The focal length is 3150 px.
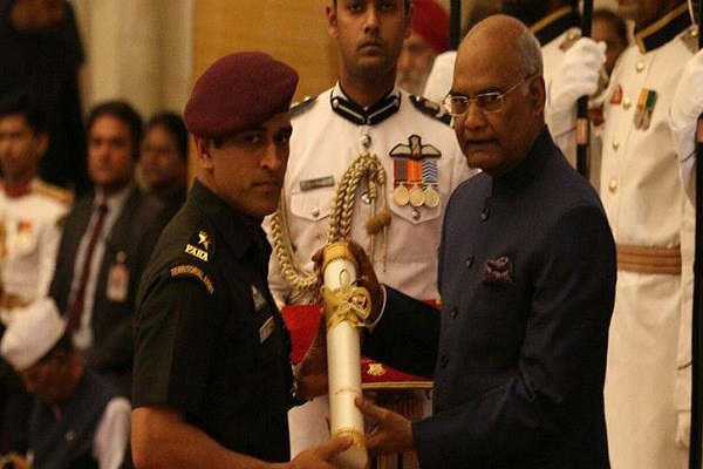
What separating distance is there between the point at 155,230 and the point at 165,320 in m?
6.01

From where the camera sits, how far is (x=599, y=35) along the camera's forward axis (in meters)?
11.0

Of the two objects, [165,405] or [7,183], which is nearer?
[165,405]

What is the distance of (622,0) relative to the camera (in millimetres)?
9234

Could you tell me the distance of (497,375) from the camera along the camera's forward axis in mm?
6142

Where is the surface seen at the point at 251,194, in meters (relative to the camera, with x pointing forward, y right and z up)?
(5.91, -0.19, 0.08)

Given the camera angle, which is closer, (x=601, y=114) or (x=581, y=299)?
(x=581, y=299)

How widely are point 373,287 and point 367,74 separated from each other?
103 cm

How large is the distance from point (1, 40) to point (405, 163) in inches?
260

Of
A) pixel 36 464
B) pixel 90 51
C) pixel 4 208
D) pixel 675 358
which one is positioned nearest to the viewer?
pixel 675 358

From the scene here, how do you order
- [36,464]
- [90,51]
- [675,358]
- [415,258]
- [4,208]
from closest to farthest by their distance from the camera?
[415,258], [675,358], [36,464], [4,208], [90,51]

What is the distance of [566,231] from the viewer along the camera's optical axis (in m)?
5.95

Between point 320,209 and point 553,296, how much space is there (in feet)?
5.64

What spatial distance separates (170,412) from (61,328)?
5.46 m

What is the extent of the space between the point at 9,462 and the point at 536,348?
4.68 meters

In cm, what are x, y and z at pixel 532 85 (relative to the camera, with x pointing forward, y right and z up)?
(623, 36, 30)

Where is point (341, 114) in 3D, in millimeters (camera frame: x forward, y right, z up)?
(7706, -24, 294)

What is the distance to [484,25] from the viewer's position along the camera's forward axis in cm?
623

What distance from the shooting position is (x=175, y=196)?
12.6m

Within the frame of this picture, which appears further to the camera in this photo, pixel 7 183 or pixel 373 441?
pixel 7 183

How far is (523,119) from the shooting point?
6.19 metres

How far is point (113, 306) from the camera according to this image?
38.1ft

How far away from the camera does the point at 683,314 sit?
8711mm
